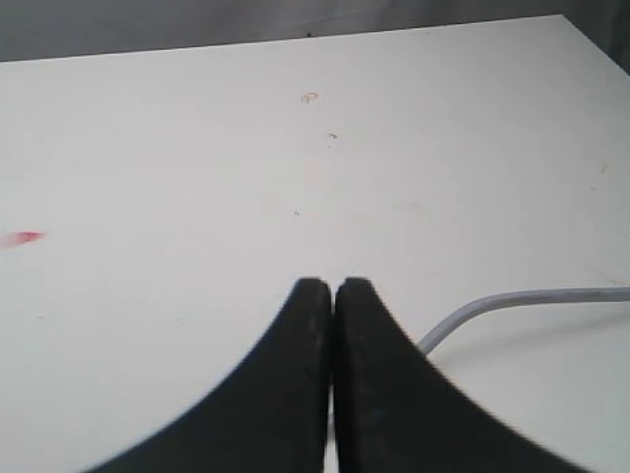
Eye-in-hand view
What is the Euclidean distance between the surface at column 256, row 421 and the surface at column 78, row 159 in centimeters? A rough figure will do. 45 centimetres
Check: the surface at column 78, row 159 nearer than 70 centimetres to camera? Yes
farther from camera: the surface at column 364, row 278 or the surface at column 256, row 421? The surface at column 364, row 278
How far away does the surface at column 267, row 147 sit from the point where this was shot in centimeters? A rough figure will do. 49 centimetres
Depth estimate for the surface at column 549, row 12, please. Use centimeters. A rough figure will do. 98 centimetres
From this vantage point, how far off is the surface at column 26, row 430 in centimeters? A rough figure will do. 31 centimetres
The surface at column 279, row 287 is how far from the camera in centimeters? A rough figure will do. 37 centimetres
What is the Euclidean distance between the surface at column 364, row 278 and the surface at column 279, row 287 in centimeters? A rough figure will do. 5 centimetres
